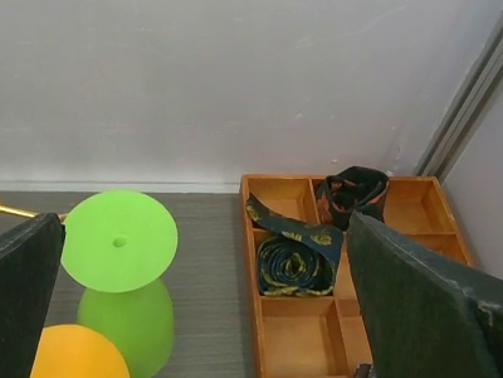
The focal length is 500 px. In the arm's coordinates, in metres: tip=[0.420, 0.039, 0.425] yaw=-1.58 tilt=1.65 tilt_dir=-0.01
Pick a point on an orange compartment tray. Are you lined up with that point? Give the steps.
Orange compartment tray: pixel (299, 349)
Spot straight below the gripper: below the image
Gap right in the image ≈ 0.124 m
Gap up in the image ≈ 0.138 m
Image right, in the arm's axes = (cos(yaw), sin(yaw)) = (cos(-1.58), sin(-1.58)) = (-0.009, -1.000)
Image up, in the arm's axes = (-sin(yaw), cos(yaw)) = (1.000, -0.009)
Move = gap right × image right + gap up × image up = 0.124 × (-0.009, -1.000) + 0.138 × (1.000, -0.009) = (0.137, -0.125) m
New position = tip + move = (0.420, 0.039) + (0.137, -0.125) = (0.557, -0.086) m
Distance to move = √(0.137² + (-0.125)²) = 0.185 m
Lined up (within 0.02 m)? 0.185 ≥ 0.02, so no
